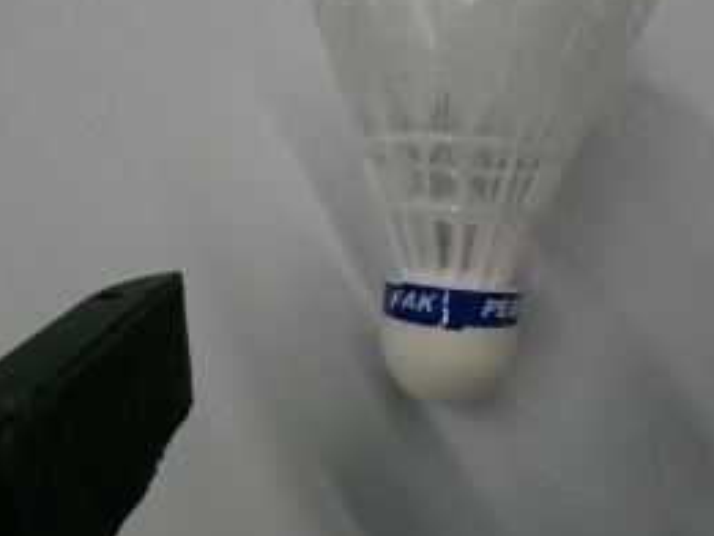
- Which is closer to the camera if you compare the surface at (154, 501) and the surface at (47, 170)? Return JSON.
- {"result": "surface at (154, 501)"}
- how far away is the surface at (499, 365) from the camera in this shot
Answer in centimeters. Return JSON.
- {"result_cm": 10.2}
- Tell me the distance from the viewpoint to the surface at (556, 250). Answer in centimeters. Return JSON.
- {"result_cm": 12.3}
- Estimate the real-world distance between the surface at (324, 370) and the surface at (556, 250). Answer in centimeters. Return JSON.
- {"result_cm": 5.5}
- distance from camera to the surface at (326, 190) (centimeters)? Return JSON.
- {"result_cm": 13.7}
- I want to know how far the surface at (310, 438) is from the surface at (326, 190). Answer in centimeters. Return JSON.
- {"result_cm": 5.4}
